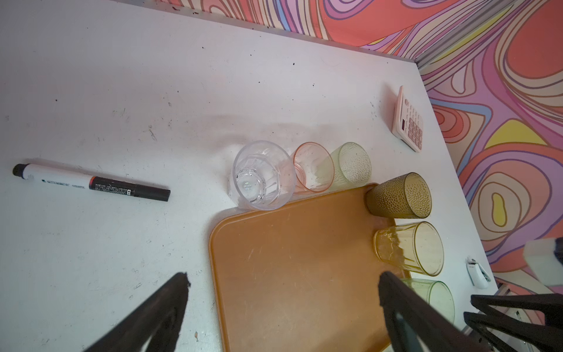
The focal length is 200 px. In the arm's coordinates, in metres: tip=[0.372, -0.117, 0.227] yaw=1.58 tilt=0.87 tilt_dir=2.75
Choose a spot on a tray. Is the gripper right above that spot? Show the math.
Tray: at (289, 274)
Where the gripper would land: (216, 258)
Error right in the picture ≈ 0.115 m
Error up in the picture ≈ -0.025 m
Picture right, in the arm's axes = (cos(yaw), sin(yaw)) = (cos(1.58), sin(1.58)) = (-0.009, 1.000)
Picture up, in the arm's axes = (-sin(yaw), cos(yaw)) = (-1.000, -0.009)
Move = error right × picture right + error up × picture up = 0.115 × (-0.009, 1.000) + (-0.025) × (-1.000, -0.009) = (0.024, 0.115) m
Goal = tip + move = (0.372, -0.117) + (0.024, 0.115) = (0.396, -0.002) m
Distance to move = √(0.024² + 0.115²) = 0.117 m
Lined up (within 0.02 m)? 0.117 ≥ 0.02, so no
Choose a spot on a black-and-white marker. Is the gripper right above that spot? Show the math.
Black-and-white marker: at (91, 182)
Where the gripper would land: (216, 258)
Error right in the picture ≈ -0.149 m
Error up in the picture ≈ 0.082 m
Picture right, in the arm's axes = (cos(yaw), sin(yaw)) = (cos(1.58), sin(1.58)) = (-0.009, 1.000)
Picture up, in the arm's axes = (-sin(yaw), cos(yaw)) = (-1.000, -0.009)
Move = error right × picture right + error up × picture up = -0.149 × (-0.009, 1.000) + 0.082 × (-1.000, -0.009) = (-0.081, -0.150) m
Goal = tip + move = (0.372, -0.117) + (-0.081, -0.150) = (0.291, -0.267) m
Distance to move = √((-0.081)² + (-0.150)²) = 0.170 m
Lined up (within 0.02 m)? 0.170 ≥ 0.02, so no
